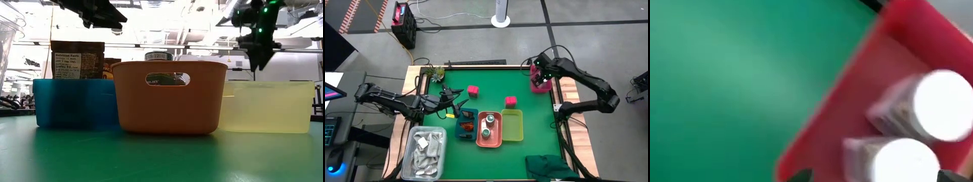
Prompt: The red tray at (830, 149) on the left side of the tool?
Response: yes

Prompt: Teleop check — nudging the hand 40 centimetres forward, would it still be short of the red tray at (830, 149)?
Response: no

